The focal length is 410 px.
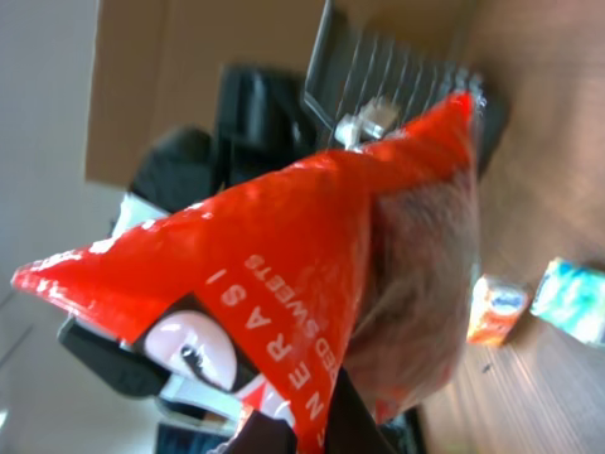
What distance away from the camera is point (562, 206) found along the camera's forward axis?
1.315 feet

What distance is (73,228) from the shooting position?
8.432ft

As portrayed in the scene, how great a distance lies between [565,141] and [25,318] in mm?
3198

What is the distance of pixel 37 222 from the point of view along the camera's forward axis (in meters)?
2.547

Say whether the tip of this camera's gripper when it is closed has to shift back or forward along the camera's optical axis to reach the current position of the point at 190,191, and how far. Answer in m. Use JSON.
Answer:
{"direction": "forward", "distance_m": 0.249}

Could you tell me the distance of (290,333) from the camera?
0.072 m

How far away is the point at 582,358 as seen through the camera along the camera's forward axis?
0.334 metres

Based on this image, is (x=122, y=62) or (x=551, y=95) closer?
(x=551, y=95)

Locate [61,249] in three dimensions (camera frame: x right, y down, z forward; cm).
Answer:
(-153.2, 14.0, 261.4)

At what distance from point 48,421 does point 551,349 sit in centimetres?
361.7

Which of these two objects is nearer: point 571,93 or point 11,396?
point 571,93

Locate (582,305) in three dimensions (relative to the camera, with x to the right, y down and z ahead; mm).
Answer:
(220, 62, 313)

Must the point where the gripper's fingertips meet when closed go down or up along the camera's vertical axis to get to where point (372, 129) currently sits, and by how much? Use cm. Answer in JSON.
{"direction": "up", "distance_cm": 12.8}

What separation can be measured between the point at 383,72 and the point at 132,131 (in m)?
0.652

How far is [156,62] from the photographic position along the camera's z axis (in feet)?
2.909

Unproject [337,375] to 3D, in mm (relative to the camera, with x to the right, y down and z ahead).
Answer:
(7, 28, 77)

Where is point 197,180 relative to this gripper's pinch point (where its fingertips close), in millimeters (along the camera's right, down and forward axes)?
(-90, -73, 249)

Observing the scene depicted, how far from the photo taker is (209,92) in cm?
91.2

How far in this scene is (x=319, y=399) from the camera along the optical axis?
71 millimetres

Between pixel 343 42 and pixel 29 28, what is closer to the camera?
pixel 343 42

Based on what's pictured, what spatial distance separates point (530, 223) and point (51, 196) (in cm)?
271.7

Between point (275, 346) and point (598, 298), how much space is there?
1.077 ft

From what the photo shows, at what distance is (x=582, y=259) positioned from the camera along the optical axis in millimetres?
359

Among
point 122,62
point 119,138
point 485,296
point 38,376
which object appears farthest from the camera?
point 38,376

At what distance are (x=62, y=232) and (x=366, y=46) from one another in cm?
261.5

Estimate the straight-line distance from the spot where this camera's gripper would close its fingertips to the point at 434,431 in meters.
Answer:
0.533

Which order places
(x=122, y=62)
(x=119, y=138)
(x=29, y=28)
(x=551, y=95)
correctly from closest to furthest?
1. (x=551, y=95)
2. (x=122, y=62)
3. (x=119, y=138)
4. (x=29, y=28)
